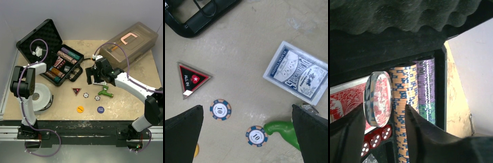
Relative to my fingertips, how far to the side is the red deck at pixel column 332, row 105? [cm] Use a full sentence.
In the left-right direction, the red deck at pixel column 332, row 105 is displaced from the claw by 4.8 cm left.
